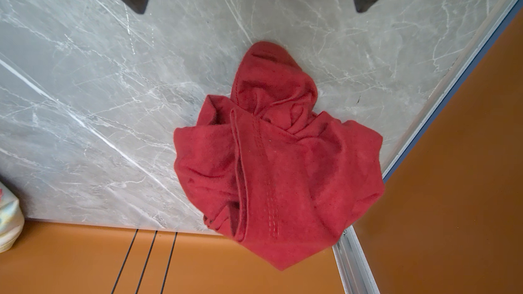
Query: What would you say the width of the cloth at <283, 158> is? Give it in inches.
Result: Roughly 6.3 in.
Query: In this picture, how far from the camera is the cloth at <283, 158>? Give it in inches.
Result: 5.9 in.
